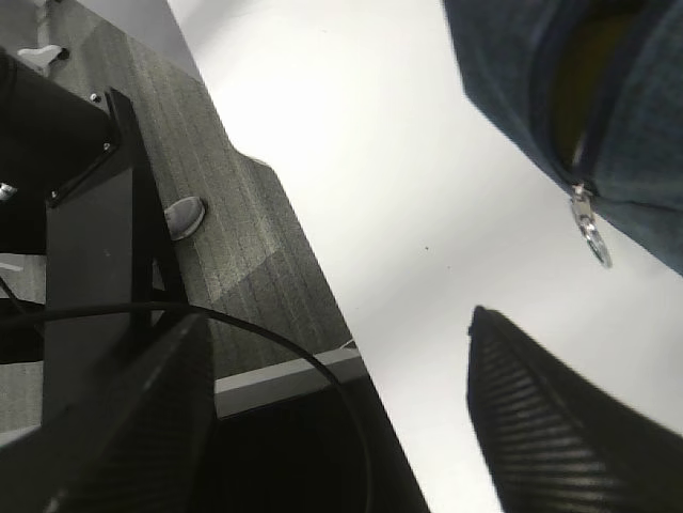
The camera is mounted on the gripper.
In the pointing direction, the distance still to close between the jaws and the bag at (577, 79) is 7 cm.
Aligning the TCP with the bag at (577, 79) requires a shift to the right.
